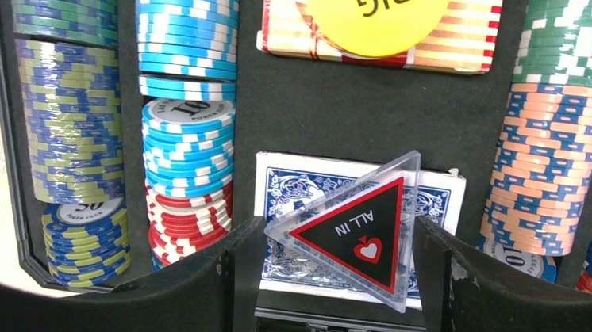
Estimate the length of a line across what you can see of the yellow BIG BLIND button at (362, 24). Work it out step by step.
True size ≈ 4.1 cm
Edges: (316, 24), (437, 24)
Apparent size = 437 - 316 = 121 px
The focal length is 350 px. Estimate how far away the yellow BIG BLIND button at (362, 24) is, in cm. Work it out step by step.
Distance from the camera = focal length · true size / apparent size = 350 · 4.1 / 121 = 11.9 cm
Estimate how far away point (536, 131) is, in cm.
13.2
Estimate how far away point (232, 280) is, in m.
0.101
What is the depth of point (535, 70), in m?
0.130
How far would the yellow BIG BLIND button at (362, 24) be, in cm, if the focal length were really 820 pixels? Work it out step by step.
Distance from the camera = focal length · true size / apparent size = 820 · 4.1 / 121 = 27.8 cm
